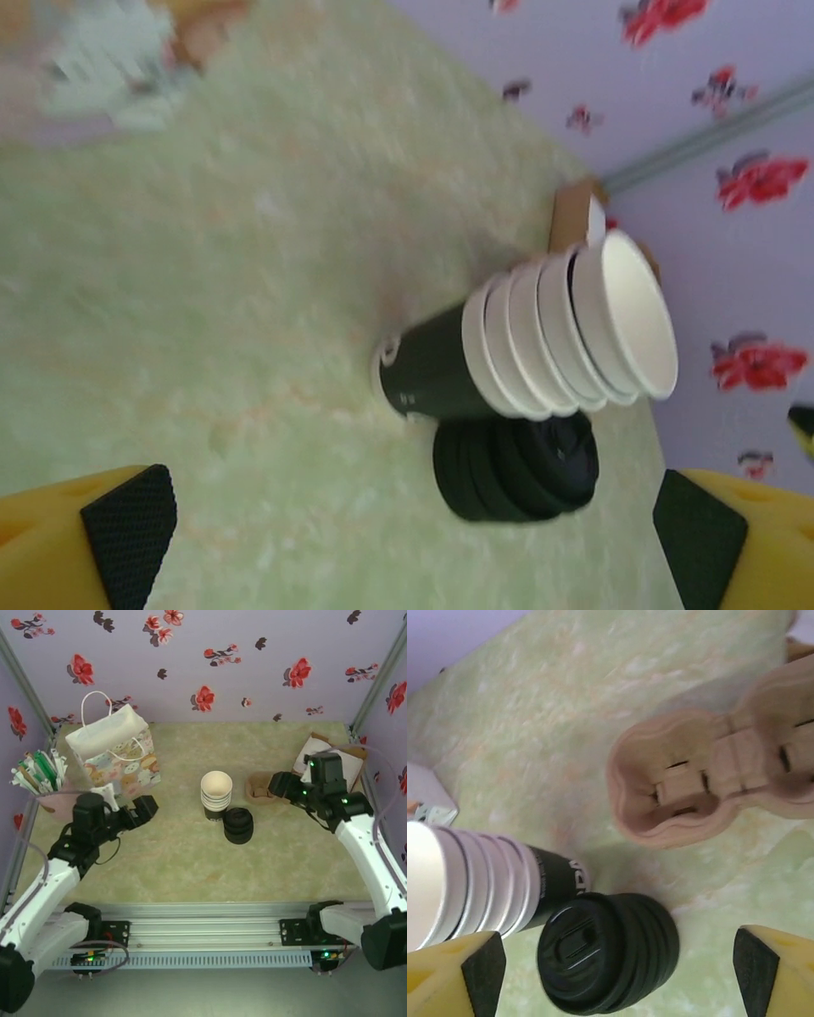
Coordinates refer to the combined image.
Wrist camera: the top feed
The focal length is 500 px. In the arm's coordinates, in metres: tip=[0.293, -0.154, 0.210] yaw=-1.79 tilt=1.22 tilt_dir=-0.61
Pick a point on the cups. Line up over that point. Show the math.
Cups: at (534, 344)
Spot straight below the gripper: (95, 532)
Error right in the picture ~ 0.136 m
Error up in the picture ~ 0.090 m
Picture right, in the arm's axes = (cos(yaw), sin(yaw)) = (cos(-1.79), sin(-1.79)) = (-0.217, -0.976)
Picture up, in the arm's axes = (-sin(yaw), cos(yaw)) = (0.976, -0.217)
Move = error right * picture right + error up * picture up = 0.136 * (-0.217, -0.976) + 0.090 * (0.976, -0.217) = (0.058, -0.152) m
Target = tip + move = (0.293, -0.154) + (0.058, -0.152) = (0.351, -0.306) m
Length of the move = sqrt(0.058**2 + (-0.152)**2) = 0.163 m
Lined up to begin with (within 0.02 m)? 0.163 >= 0.02, so no
